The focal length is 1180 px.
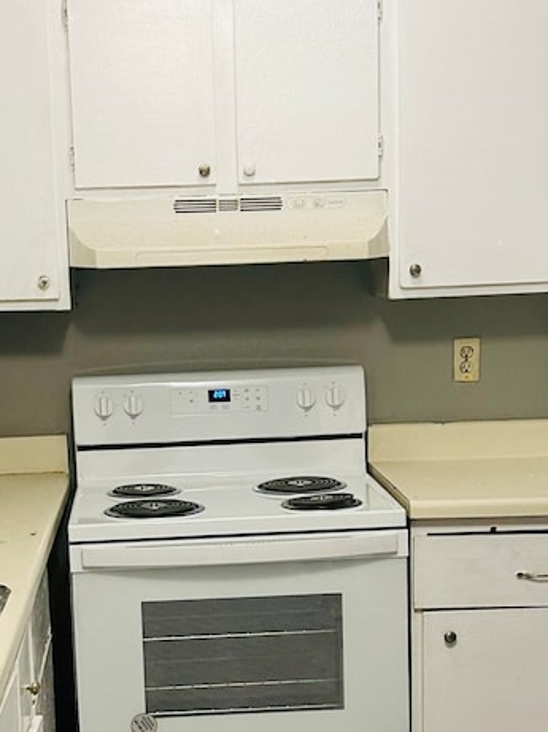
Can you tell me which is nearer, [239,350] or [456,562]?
[456,562]

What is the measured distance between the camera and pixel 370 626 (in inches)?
107

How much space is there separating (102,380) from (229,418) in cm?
35

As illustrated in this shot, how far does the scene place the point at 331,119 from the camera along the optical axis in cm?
290

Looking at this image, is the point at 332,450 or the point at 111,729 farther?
the point at 332,450

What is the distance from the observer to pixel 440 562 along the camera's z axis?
109 inches

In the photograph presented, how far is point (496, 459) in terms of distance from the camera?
328cm

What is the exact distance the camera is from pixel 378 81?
9.52ft

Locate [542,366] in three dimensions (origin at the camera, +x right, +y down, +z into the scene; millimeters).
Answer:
(752, 1, 3310)

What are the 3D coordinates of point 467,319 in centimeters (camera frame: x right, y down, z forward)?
(54, -13, 329)

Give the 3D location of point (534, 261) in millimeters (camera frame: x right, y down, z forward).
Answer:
(648, -260, 2951)

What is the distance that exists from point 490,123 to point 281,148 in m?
0.51

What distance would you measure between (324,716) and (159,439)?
865mm

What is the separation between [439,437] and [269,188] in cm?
88

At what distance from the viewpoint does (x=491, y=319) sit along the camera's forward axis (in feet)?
10.8

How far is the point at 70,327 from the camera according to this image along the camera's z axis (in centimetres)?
322

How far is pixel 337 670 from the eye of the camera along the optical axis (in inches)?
107

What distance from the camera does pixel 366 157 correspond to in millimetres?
2914

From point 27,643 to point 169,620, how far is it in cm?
58

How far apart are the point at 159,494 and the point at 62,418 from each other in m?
0.42

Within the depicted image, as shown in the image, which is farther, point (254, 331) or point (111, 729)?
point (254, 331)
